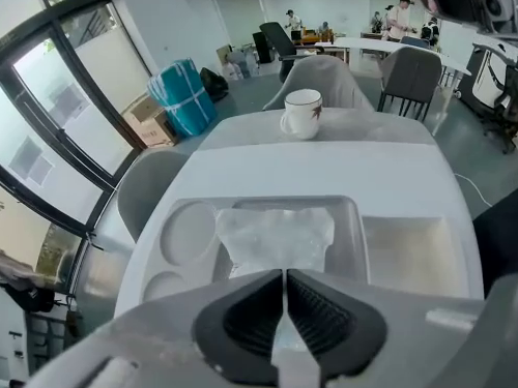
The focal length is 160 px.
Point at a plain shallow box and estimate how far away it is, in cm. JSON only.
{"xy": [414, 252], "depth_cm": 17.2}
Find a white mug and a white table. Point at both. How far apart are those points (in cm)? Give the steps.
White mug: pixel (303, 114), depth: about 27.4 cm
White table: pixel (338, 165), depth: about 27.6 cm
Gap across the image: about 11.6 cm
Depth gap = 27.6 - 27.4 = 0.2 cm
Straight-line distance = sqrt(gap across the image^2 + depth gap^2) = sqrt(11.6^2 + 0.2^2) = 11.6 cm
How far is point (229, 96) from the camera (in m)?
2.343
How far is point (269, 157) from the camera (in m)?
0.319
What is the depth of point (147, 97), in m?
1.499
